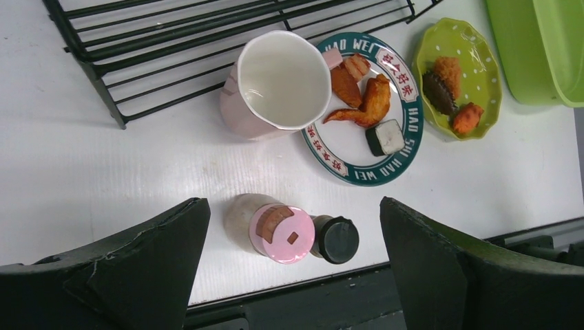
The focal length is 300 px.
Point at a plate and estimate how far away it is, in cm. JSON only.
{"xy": [335, 139], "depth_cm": 38.0}
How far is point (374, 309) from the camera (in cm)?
40.0
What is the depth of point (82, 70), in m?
0.277
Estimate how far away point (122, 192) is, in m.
0.285
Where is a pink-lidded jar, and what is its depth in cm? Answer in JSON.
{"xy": [268, 226], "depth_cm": 23.6}
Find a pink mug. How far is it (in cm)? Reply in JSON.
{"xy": [276, 93], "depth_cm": 31.4}
